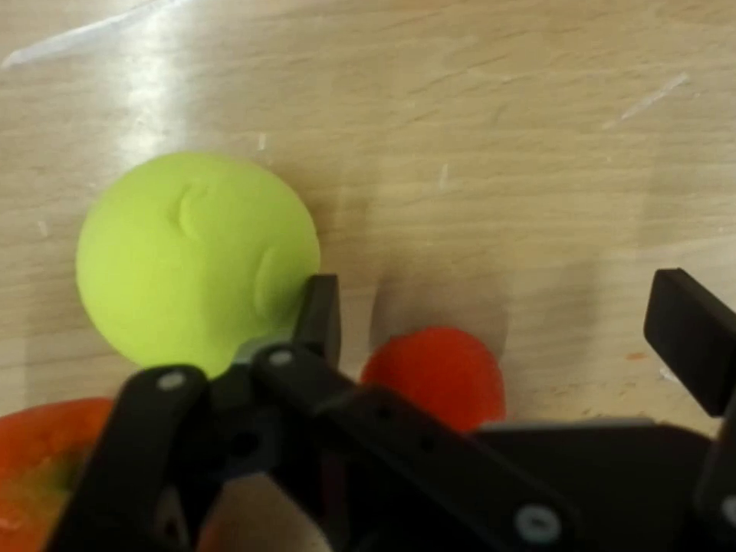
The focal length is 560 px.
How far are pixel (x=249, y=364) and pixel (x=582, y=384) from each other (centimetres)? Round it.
Measured in 3D, the distance from pixel (x=249, y=364) to pixel (x=582, y=384) is 11 centimetres.
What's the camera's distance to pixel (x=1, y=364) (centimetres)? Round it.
In camera coordinates, pixel (x=1, y=364) has a depth of 21 centimetres.
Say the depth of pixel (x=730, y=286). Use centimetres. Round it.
Looking through the camera, pixel (x=730, y=286) is about 16 centimetres away.
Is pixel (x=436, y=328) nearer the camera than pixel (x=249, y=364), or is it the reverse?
Of pixel (x=249, y=364) and pixel (x=436, y=328), the one nearer the lens is pixel (x=249, y=364).
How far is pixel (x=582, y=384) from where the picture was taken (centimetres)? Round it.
The distance from the camera to pixel (x=582, y=384) is 17 centimetres.
